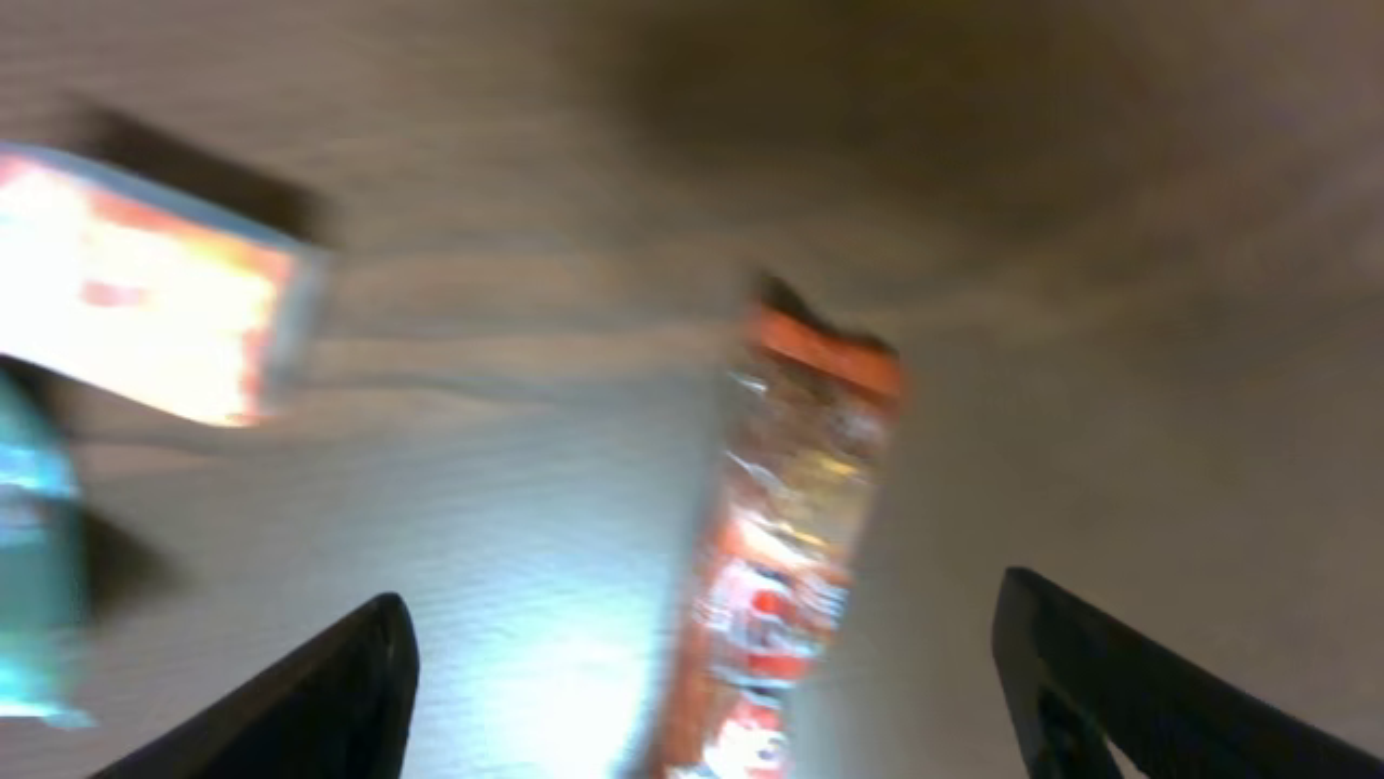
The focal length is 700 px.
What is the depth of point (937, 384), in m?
0.22
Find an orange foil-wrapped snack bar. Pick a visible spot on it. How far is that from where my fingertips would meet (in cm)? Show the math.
Where the fingertips would meet: pixel (683, 644), depth: about 9.5 cm
Orange foil-wrapped snack bar: pixel (818, 375), depth: about 21.9 cm
Forward = object depth - fingertip depth = 21.9 - 9.5 = 12.4 cm
Right of the fingertips: about 4.2 cm
Down from the fingertips: about -3.8 cm
Straight-line distance = sqrt(forward^2 + right^2 + down^2) = sqrt(12.4^2 + 4.2^2 + (-3.8)^2) = 13.6 cm
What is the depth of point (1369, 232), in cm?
22.2
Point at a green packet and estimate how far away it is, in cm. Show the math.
Pixel: (40, 522)
Edge pixels: (43, 423), (43, 717)
Apparent size = 717 - 423 = 294 px
Physical size: about 8.0 cm
Depth = focal length * physical size / apparent size = 700 * 8.0 / 294 = 19.0 cm
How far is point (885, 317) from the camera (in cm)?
21.8
